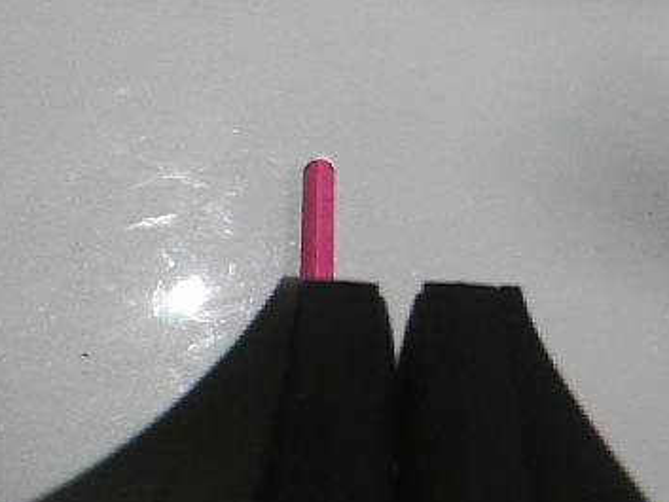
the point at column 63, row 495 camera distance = 7.6 cm
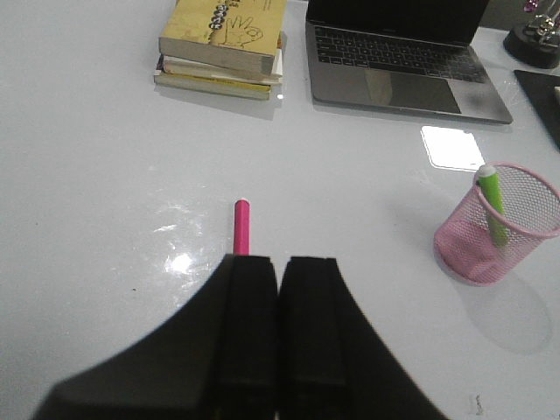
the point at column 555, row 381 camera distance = 39.6 cm
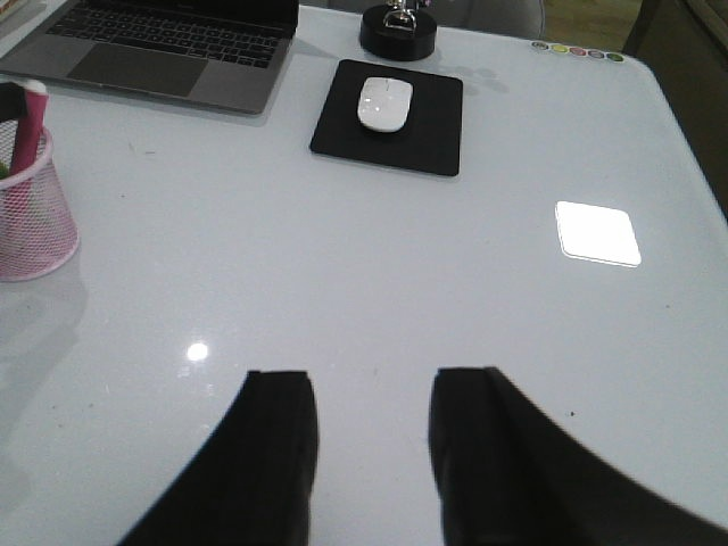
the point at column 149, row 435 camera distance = 37.9 cm
